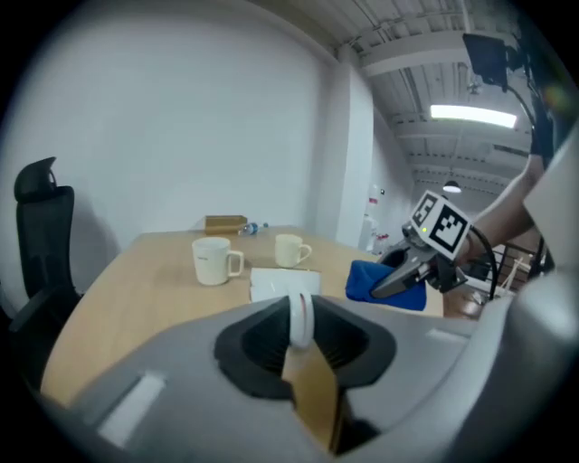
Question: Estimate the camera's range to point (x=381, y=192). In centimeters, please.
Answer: The depth of point (x=381, y=192) is 226.5 centimeters.

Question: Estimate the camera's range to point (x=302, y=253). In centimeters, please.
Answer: The depth of point (x=302, y=253) is 54.9 centimeters.

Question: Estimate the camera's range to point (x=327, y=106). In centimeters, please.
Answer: The depth of point (x=327, y=106) is 104.8 centimeters.

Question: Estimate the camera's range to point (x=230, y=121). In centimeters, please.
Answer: The depth of point (x=230, y=121) is 63.8 centimeters.

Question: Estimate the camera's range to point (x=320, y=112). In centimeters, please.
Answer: The depth of point (x=320, y=112) is 101.7 centimeters.

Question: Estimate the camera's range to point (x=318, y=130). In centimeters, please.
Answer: The depth of point (x=318, y=130) is 106.0 centimeters.

